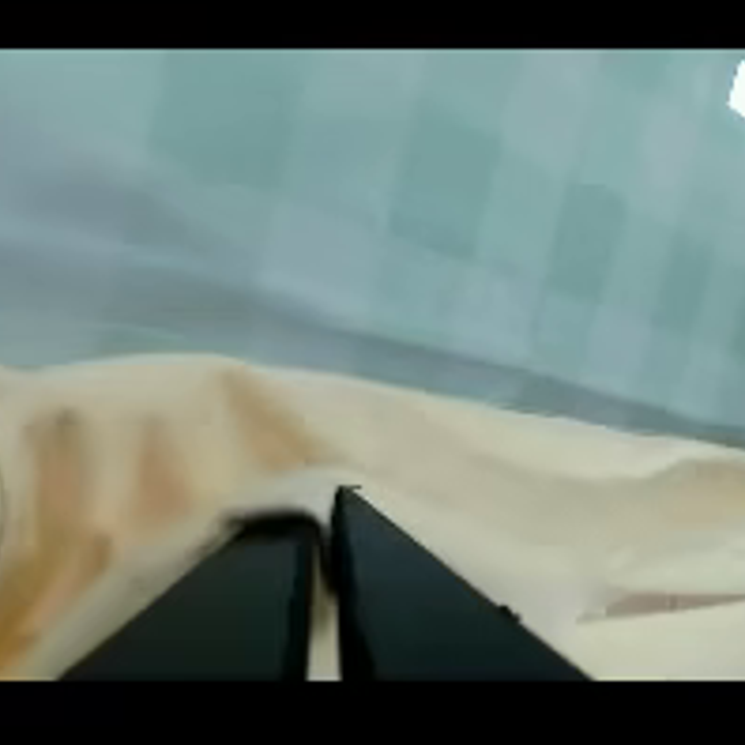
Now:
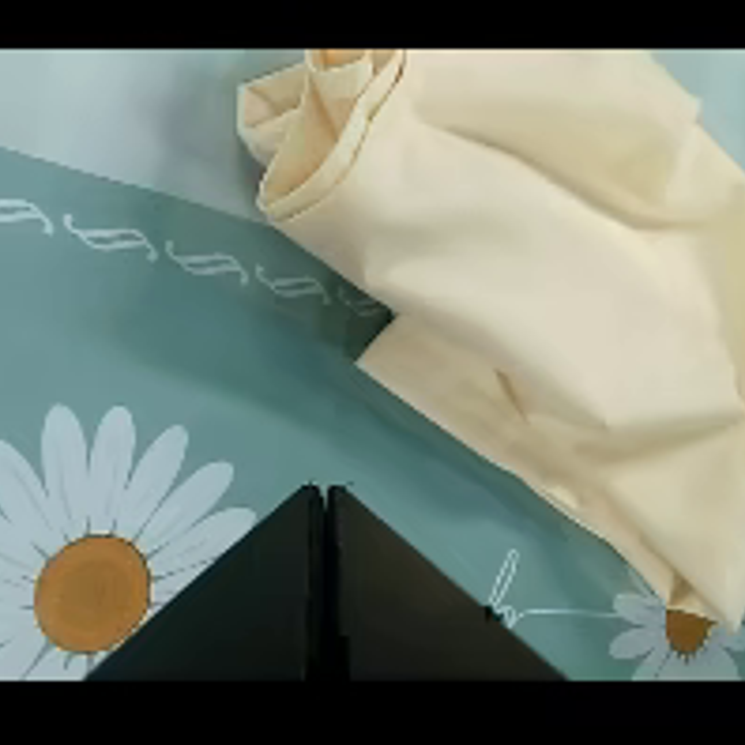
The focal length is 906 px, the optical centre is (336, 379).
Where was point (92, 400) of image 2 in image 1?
out of view
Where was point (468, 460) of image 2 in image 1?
out of view
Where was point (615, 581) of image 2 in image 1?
out of view
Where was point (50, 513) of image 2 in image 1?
out of view
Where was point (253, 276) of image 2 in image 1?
out of view
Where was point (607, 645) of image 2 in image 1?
out of view
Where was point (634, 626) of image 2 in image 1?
out of view
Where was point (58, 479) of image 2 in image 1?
out of view
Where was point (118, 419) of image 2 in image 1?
out of view
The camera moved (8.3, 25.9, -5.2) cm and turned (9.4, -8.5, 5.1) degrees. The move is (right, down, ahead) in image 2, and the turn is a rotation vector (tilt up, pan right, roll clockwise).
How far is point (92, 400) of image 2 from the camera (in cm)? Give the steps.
Match in image 1: out of view, so can't triangulate
Estimated depth ≈ 28.3 cm
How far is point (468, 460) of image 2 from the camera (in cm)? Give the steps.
Match in image 1: out of view, so can't triangulate
Estimated depth ≈ 37.2 cm
